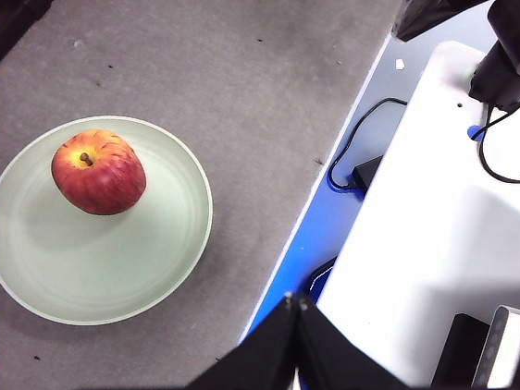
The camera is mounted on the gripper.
In this image, is the apple narrower than 0.05 m? Yes or no?
Answer: No
As seen in the photo, which lies farther from the camera: the apple or the white base plate? Answer in a sentence.
Answer: Comparing the white base plate and the apple, the more distant object is the white base plate.
